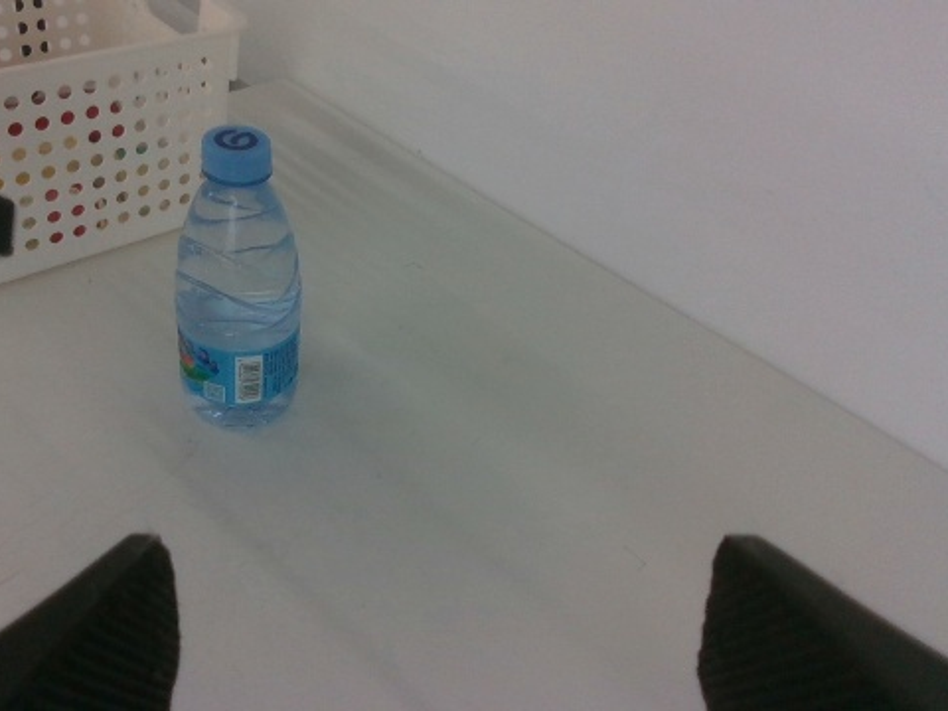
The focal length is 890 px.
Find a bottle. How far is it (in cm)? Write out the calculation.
Pixel: (241, 277)
Edge pixels: (176, 275), (299, 275)
Span in pixels = 299 - 176 = 123 px
True span ~ 6.0 cm
Distance = focal length * true span / span in pixels = 890 * 6.0 / 123 = 43.4 cm
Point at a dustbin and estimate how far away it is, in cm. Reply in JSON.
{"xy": [26, 119], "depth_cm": 50.4}
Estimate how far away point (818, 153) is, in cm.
52.6
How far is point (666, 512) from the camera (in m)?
0.486
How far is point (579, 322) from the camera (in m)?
0.614
